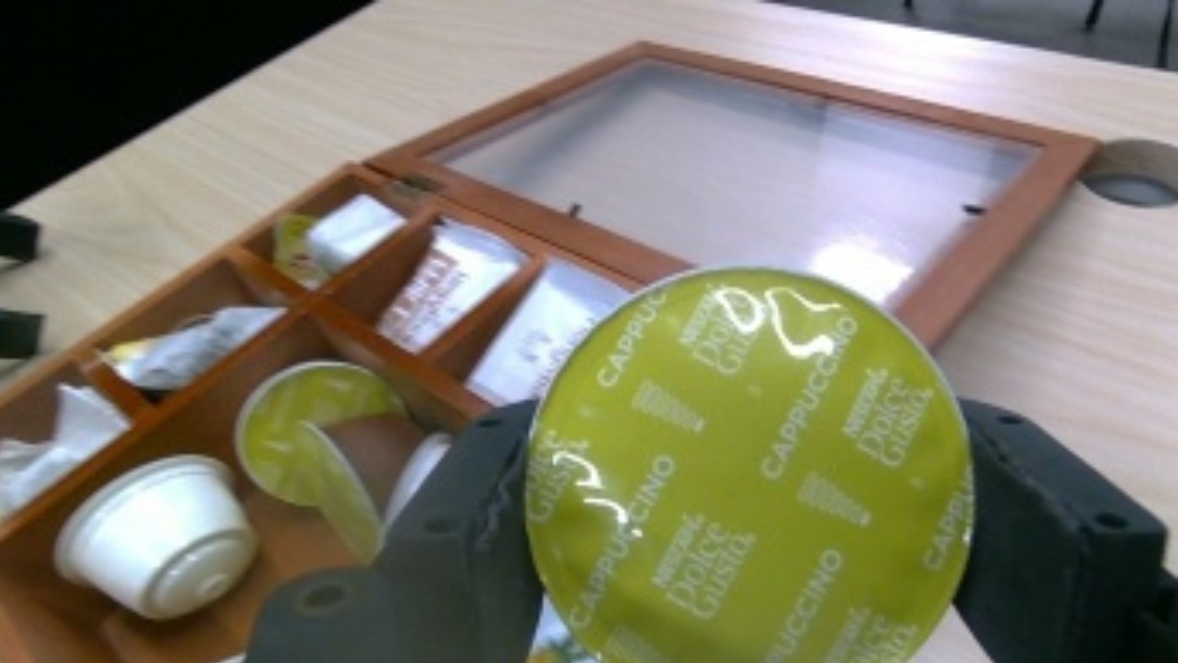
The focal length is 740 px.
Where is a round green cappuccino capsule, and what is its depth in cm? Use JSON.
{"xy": [752, 504], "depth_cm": 8.3}
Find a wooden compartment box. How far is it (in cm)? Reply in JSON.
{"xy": [90, 657], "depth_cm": 22.3}
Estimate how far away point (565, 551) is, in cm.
8.4
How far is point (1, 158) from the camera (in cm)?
61.9
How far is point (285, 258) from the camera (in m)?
0.310
